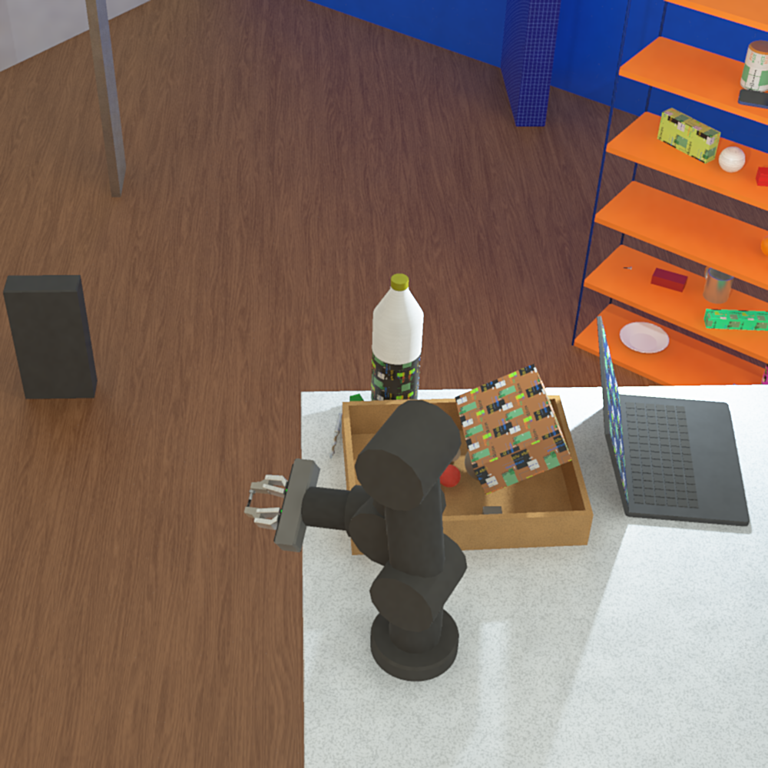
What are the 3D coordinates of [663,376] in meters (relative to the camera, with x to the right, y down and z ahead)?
(0.830, -0.022, 3.755)

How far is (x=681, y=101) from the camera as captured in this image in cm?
481.4

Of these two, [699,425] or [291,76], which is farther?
[291,76]

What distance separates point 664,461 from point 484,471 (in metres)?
0.399

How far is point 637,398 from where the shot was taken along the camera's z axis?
2.410m

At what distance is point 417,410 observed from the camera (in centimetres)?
170.7

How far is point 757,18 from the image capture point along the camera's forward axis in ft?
9.817

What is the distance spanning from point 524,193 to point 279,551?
1875mm

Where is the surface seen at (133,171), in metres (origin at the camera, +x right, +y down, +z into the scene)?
(-0.903, -0.765, 4.549)

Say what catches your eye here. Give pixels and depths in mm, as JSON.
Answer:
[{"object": "box", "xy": [511, 429], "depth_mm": 2111}, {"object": "bottle", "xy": [396, 344], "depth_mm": 2214}]

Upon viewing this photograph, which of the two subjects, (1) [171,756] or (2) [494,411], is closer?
(2) [494,411]

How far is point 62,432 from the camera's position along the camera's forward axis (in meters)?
3.523

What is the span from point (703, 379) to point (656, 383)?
142 mm

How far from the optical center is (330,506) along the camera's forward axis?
1.886m

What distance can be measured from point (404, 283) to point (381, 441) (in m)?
0.559

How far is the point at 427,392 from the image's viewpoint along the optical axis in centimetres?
242.3

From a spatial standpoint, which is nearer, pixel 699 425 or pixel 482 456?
pixel 482 456

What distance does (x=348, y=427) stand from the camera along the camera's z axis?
7.330ft
